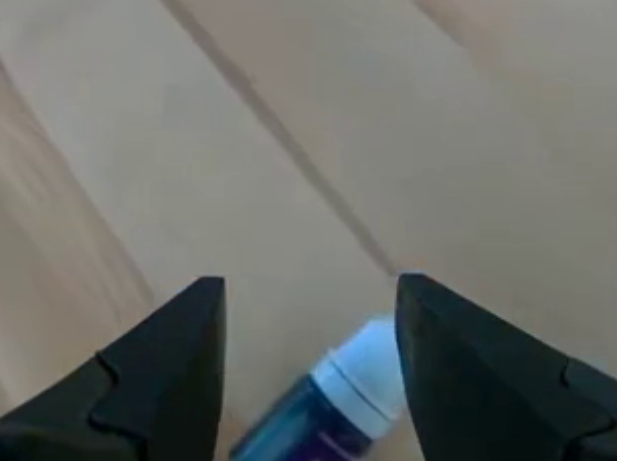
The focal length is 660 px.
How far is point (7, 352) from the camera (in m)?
0.158
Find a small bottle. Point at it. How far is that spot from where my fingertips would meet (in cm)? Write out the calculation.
Where the fingertips would meet: at (315, 309), depth: about 11.0 cm
Small bottle: at (338, 409), depth: about 12.0 cm
Forward = object depth - fingertip depth = 12.0 - 11.0 = 1.0 cm
Right of the fingertips: about 0.5 cm
Down from the fingertips: about 2.0 cm
Distance = sqrt(forward^2 + right^2 + down^2) = sqrt(1.0^2 + 0.5^2 + 2.0^2) = 2.3 cm
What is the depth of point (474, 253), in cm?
13.5
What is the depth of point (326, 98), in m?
0.150
